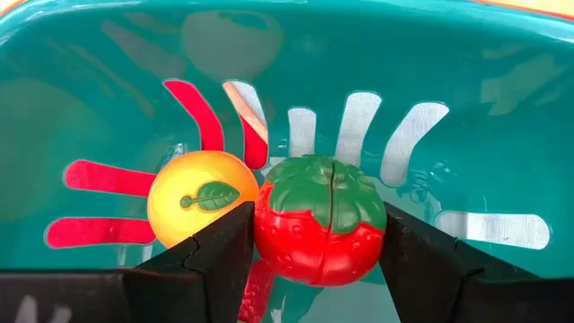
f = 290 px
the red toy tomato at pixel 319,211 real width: 39 mm
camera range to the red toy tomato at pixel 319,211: 83 mm
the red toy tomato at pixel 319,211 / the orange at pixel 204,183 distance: 61 mm
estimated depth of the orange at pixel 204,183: 124 mm
